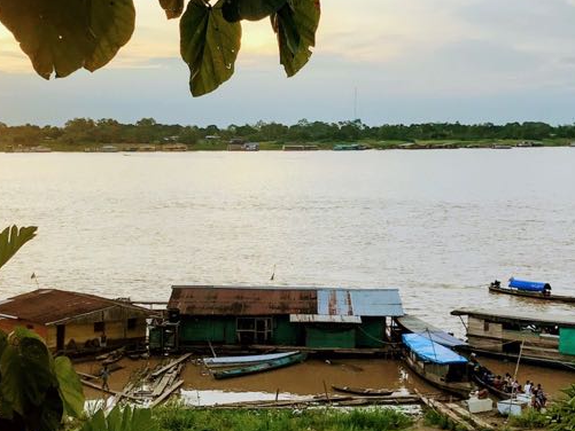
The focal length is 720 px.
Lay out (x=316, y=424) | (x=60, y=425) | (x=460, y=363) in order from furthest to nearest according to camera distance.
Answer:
(x=460, y=363) → (x=316, y=424) → (x=60, y=425)

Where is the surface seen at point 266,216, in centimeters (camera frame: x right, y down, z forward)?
(-208, 11, 6995)

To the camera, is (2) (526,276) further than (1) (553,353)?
Yes

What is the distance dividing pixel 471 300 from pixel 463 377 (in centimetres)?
1232

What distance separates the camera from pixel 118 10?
4.04 ft

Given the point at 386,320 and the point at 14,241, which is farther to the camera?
the point at 386,320

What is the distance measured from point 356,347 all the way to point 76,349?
10.1 metres

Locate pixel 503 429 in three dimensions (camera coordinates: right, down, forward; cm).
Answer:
(515, 515, 1752)

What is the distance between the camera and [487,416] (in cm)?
1959

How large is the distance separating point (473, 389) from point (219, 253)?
26.9 meters

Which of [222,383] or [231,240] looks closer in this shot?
[222,383]

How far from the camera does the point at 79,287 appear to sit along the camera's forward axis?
35.4 m

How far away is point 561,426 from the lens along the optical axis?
443 cm

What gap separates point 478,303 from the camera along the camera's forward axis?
34891mm

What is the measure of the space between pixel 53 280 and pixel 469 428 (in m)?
26.2

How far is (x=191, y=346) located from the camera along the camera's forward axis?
2642 cm

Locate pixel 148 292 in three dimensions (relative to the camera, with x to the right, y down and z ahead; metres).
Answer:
(-6.82, 3.81, 34.88)

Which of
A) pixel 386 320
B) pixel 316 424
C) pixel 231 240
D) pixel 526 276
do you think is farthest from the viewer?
pixel 231 240

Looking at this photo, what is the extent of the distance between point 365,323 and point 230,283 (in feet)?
39.5

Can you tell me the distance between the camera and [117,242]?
51.1 meters

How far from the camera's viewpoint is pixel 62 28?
1137mm

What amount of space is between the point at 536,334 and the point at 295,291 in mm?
9063

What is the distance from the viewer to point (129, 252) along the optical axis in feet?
153
